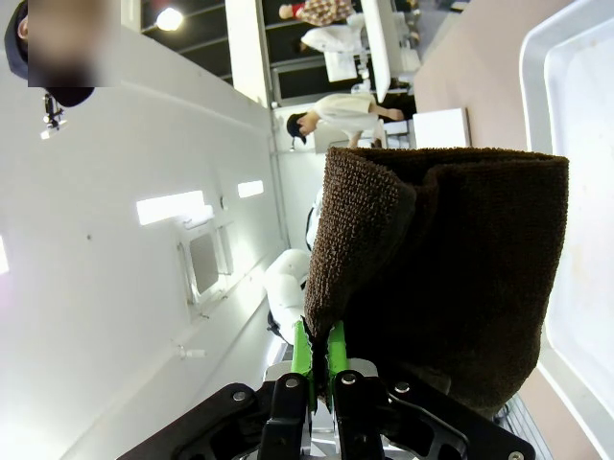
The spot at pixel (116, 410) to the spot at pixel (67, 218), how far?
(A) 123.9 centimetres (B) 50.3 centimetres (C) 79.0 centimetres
(A) 123.9 centimetres
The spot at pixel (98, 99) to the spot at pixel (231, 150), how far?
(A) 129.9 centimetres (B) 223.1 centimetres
(B) 223.1 centimetres
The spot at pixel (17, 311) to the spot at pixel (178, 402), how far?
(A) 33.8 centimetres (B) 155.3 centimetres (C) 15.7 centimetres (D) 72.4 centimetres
(B) 155.3 centimetres
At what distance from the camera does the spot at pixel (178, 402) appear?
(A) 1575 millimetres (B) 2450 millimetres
(B) 2450 millimetres
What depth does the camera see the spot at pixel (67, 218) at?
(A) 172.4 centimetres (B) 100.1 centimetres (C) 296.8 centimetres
(A) 172.4 centimetres
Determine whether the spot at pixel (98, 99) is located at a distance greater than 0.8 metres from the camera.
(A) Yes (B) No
(A) Yes
